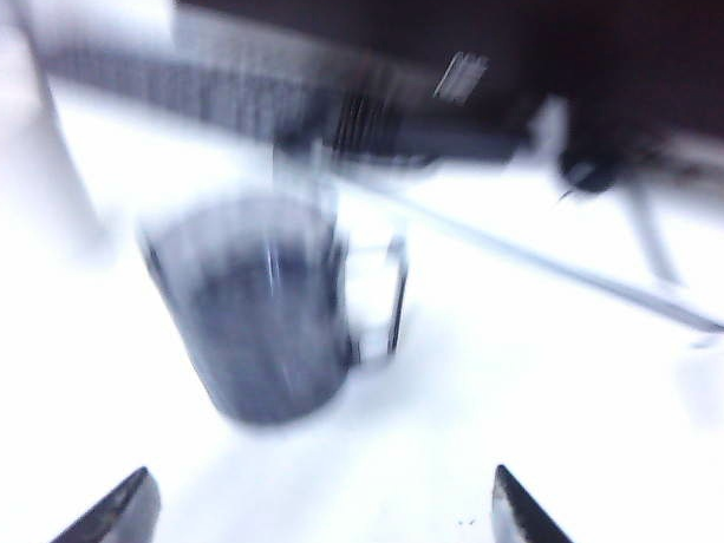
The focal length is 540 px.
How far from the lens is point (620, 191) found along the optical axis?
0.381 metres

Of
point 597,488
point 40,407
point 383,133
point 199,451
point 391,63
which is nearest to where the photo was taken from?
point 597,488

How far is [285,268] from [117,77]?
0.427m

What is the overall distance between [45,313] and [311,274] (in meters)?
0.198

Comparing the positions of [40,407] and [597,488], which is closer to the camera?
[597,488]

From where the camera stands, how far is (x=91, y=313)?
12.70 inches

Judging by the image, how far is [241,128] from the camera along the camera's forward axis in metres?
0.435

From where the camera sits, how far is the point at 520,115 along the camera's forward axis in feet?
1.348

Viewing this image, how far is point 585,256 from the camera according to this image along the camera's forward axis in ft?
1.086

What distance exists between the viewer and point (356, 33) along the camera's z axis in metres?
0.353

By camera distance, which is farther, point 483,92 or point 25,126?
point 25,126

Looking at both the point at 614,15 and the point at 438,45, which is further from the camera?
the point at 438,45

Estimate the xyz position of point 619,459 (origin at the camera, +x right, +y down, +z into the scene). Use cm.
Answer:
(11.3, 8.2, 23.4)

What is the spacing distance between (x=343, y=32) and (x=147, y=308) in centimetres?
21.8

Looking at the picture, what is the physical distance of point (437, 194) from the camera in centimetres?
39.5

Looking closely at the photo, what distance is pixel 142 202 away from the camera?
16.13 inches

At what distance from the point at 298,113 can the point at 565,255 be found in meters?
0.246

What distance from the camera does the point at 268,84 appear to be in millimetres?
501

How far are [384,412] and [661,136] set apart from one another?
0.201 meters

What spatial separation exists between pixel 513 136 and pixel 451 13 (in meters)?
0.120

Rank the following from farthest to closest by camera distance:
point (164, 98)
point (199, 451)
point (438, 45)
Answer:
point (164, 98) → point (438, 45) → point (199, 451)

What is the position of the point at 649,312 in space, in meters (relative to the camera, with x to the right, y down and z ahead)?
(0.157, 0.022, 0.291)

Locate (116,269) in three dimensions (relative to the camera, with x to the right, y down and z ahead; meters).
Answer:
(-0.159, -0.001, 0.353)
